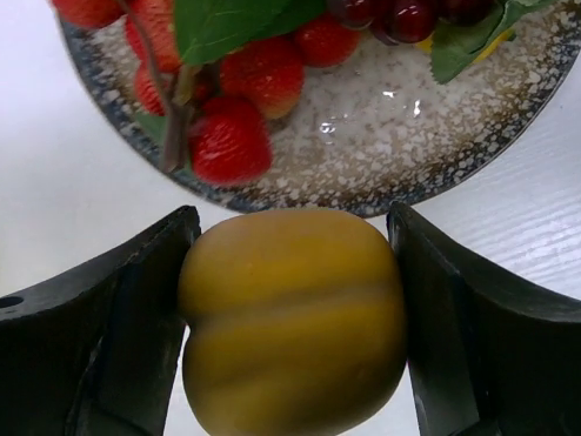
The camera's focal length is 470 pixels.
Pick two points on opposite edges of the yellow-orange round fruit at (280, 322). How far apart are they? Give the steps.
Actual size: about 5.2 cm
Edge pixels: (187, 322), (406, 322)
Apparent size = 406 - 187 = 219 px
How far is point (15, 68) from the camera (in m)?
0.276
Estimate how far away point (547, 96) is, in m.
0.207
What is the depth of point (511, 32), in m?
0.214
